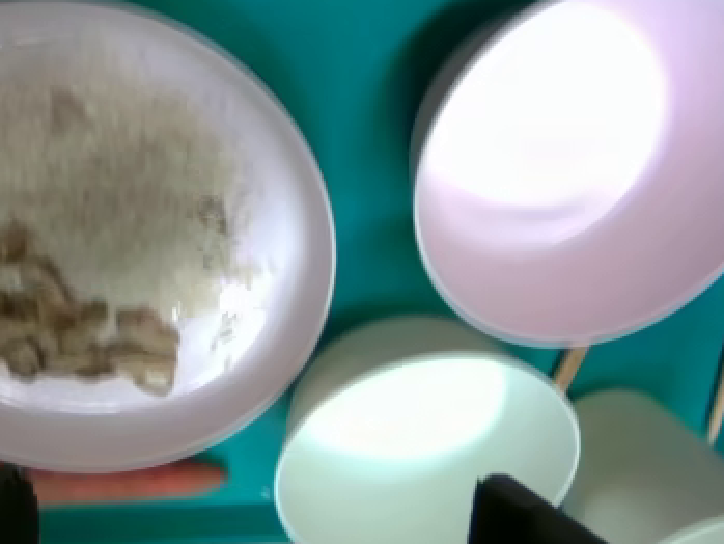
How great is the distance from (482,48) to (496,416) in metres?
0.171

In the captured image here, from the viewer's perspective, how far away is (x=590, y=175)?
0.269 metres

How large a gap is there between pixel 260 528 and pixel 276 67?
216 millimetres

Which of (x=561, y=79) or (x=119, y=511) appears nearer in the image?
(x=561, y=79)

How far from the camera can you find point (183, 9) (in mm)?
213

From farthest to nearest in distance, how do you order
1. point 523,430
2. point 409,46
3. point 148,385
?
point 523,430, point 148,385, point 409,46

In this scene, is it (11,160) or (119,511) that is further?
(119,511)

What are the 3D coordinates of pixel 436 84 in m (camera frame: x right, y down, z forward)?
(0.024, -0.062, 0.229)

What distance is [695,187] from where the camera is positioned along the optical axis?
0.829 feet

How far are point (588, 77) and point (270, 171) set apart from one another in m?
0.115

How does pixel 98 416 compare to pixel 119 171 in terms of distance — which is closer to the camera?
pixel 119 171

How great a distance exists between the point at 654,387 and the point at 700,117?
14.2cm

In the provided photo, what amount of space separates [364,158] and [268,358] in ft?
0.288

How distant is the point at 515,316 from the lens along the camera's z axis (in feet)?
0.810

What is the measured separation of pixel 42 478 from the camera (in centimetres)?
26.6

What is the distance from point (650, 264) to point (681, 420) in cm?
12.8

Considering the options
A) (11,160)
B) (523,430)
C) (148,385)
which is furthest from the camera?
(523,430)

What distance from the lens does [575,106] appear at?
253mm

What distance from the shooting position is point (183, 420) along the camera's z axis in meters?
0.277

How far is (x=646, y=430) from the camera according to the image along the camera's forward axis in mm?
305

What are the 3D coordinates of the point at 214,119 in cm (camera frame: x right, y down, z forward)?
(-5.0, -5.2, 22.3)

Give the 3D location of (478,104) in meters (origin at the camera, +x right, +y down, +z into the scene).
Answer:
(0.039, -0.058, 0.240)

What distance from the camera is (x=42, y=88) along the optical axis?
206 mm
